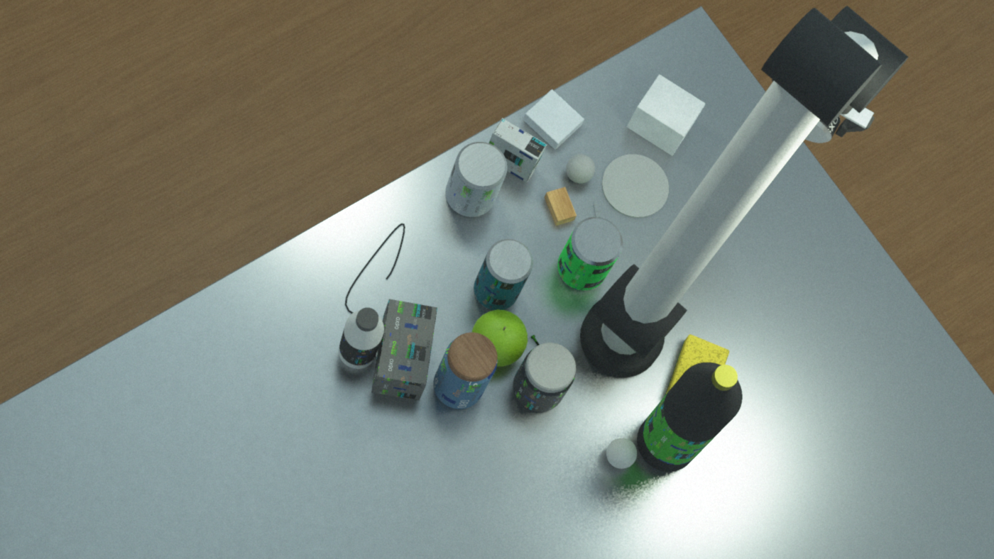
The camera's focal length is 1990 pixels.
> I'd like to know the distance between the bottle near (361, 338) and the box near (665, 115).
Somewhere around 0.59 m.
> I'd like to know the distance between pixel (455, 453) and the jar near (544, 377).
Somewhere around 0.17 m.
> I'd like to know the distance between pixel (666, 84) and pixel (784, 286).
Somewhere around 0.35 m.
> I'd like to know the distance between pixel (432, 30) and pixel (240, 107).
Somewhere around 0.41 m.
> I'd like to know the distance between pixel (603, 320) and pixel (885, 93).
Somewhere around 1.42 m.
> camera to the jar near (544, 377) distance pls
The jar near (544, 377) sits about 2.72 m away.
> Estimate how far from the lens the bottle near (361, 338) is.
It's about 2.69 m away.
